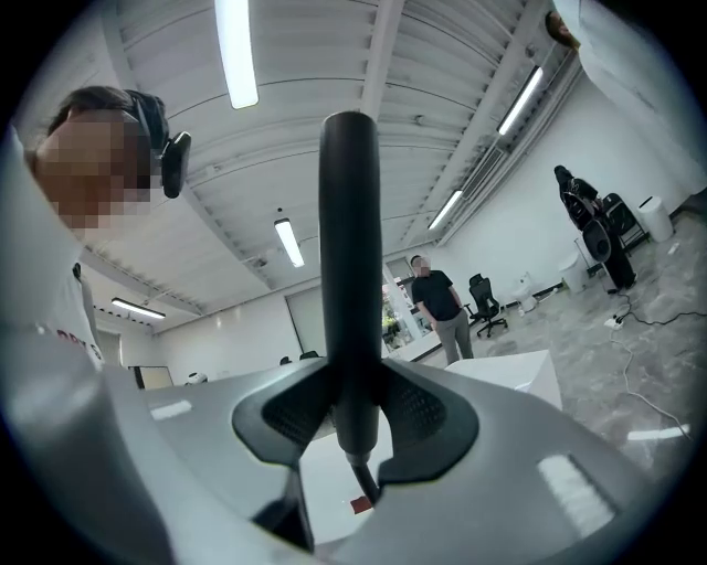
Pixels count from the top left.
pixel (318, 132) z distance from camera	1.27m
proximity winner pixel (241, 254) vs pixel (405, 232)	pixel (241, 254)
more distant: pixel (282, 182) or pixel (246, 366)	pixel (246, 366)
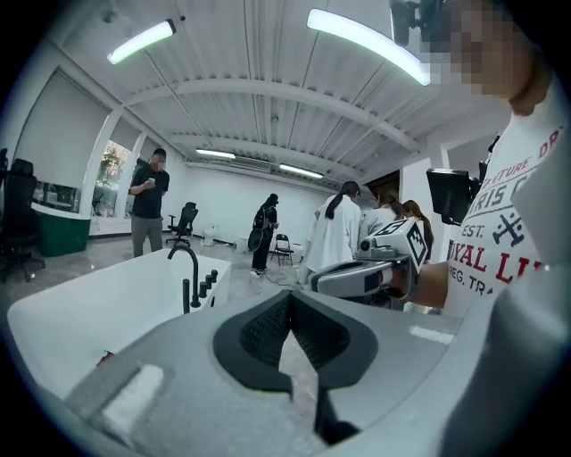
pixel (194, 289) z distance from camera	0.54m
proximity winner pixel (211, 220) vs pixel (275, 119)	pixel (275, 119)
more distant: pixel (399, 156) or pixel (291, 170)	pixel (291, 170)
